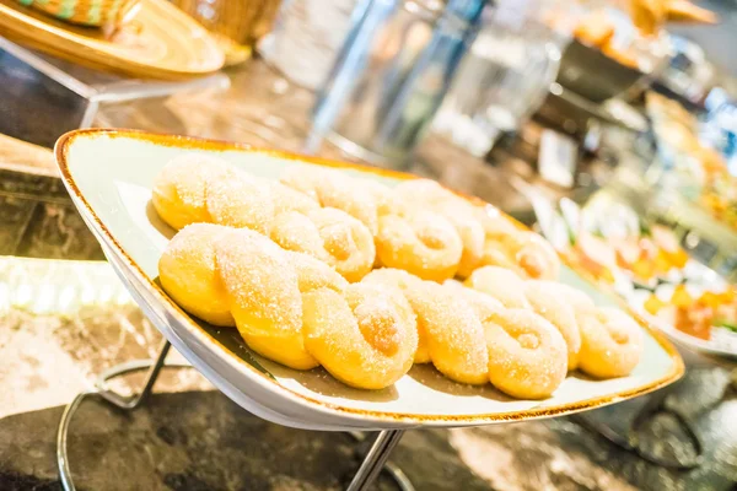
If you measured the pile of pastry with a tape, what would you get along its longest side?
Answer: 0.28 m
So how far is the braided bread at [261, 211] from the pile of pastry at [377, 280]?
Answer: 0.08 m
Longest side of the braided bread at [261, 211] — how long?
Answer: 0.12 m
